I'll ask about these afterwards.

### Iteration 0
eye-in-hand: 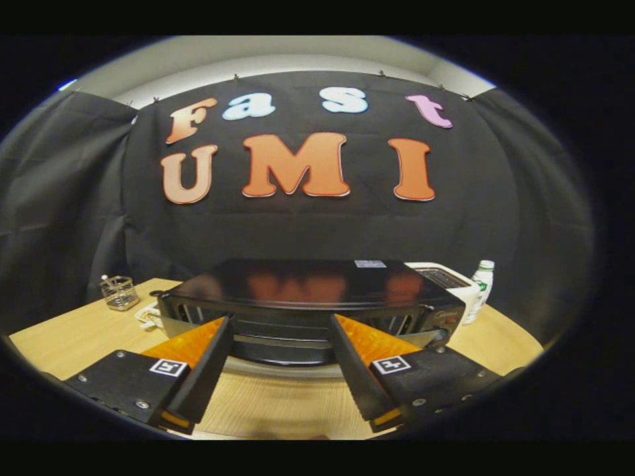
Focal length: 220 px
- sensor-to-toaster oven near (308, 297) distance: 24 cm
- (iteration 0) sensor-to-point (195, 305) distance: 20 cm

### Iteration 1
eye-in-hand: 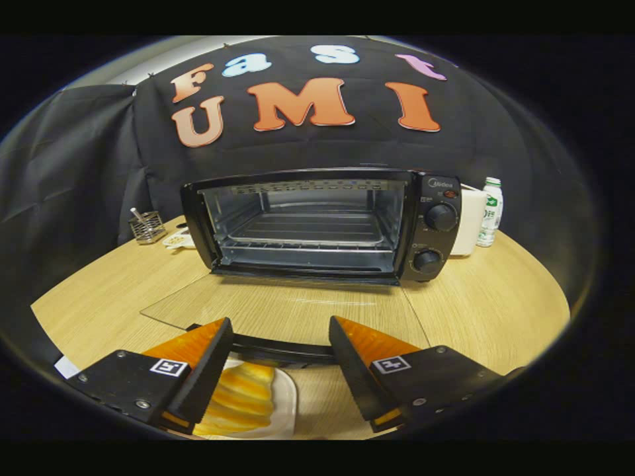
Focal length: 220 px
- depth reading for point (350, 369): 10 cm
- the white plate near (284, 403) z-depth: 13 cm
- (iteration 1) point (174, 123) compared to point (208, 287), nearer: point (208, 287)
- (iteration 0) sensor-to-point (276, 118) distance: 66 cm
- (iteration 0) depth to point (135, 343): 28 cm
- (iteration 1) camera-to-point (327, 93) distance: 57 cm
